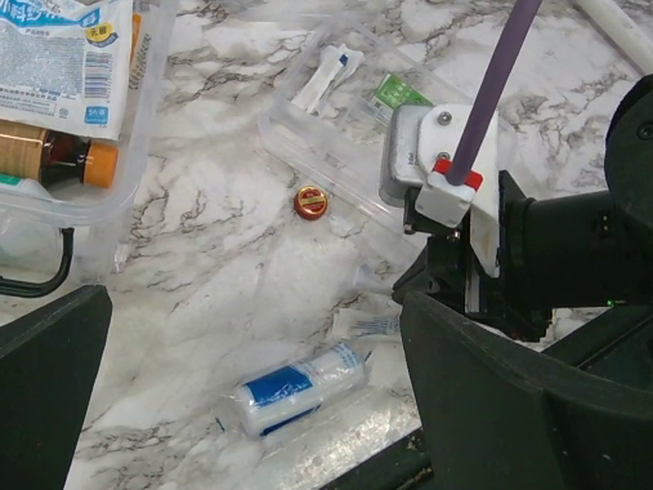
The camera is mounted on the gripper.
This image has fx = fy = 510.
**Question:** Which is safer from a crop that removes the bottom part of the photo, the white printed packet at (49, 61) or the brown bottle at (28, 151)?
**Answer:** the white printed packet

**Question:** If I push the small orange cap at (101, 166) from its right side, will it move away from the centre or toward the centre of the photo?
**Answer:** away from the centre

